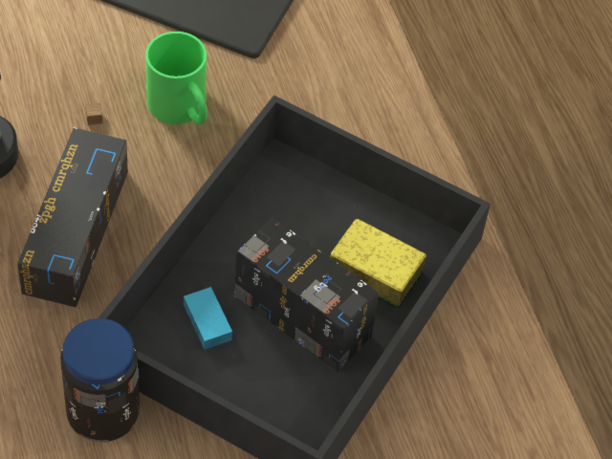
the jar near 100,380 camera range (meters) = 1.9
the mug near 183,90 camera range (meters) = 2.2
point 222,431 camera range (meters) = 2.0
